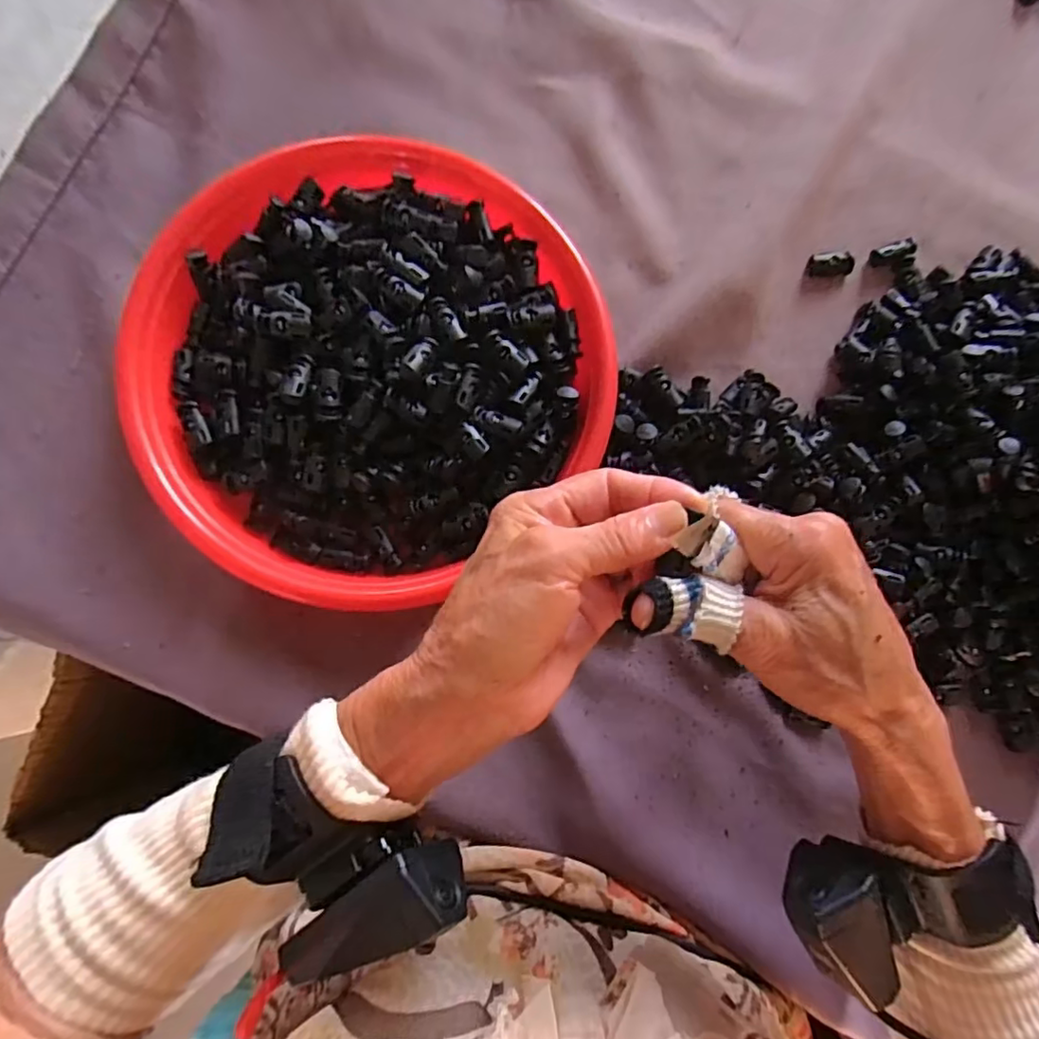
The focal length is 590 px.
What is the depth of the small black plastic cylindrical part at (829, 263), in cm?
36.8
